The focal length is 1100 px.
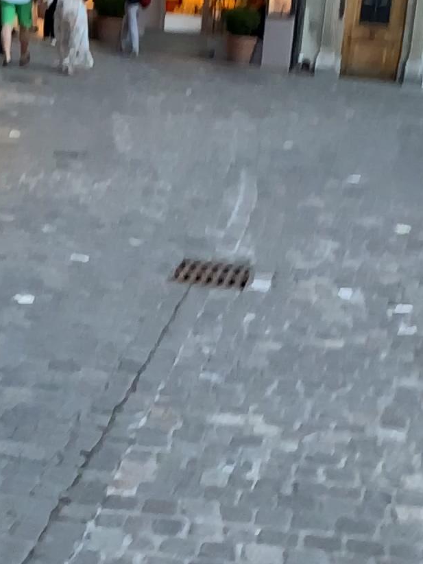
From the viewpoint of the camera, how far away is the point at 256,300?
463 centimetres

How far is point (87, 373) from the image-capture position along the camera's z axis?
12.4 feet

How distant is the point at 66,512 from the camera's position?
2796 mm

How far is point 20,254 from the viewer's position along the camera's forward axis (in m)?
4.77

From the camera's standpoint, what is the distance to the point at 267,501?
292 cm

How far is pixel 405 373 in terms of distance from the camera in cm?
388

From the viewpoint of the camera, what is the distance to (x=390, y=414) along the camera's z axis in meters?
3.52
